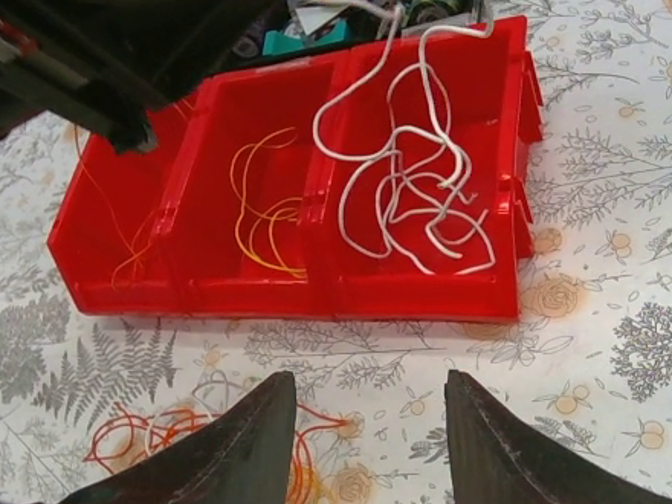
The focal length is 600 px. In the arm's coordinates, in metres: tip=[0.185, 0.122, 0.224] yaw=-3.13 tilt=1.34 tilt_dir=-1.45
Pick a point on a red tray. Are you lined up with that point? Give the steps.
Red tray: pixel (171, 200)
Where the gripper would land if lowered vertically: (532, 499)
Error right in the picture ≈ -0.215 m
Error up in the picture ≈ 0.203 m
Picture right, in the arm's axes = (cos(yaw), sin(yaw)) = (cos(-3.13), sin(-3.13)) = (-1.000, -0.012)
Picture up, in the arm's axes = (-sin(yaw), cos(yaw)) = (0.012, -1.000)
Move = error right · picture right + error up · picture up = -0.215 · (-1.000, -0.012) + 0.203 · (0.012, -1.000) = (0.217, -0.200) m
Target = tip + move = (0.185, 0.122) + (0.217, -0.200) = (0.402, -0.078) m
Length of the move = √(0.217² + (-0.200)²) = 0.295 m
Lined up (within 0.02 m)? 0.295 ≥ 0.02, so no
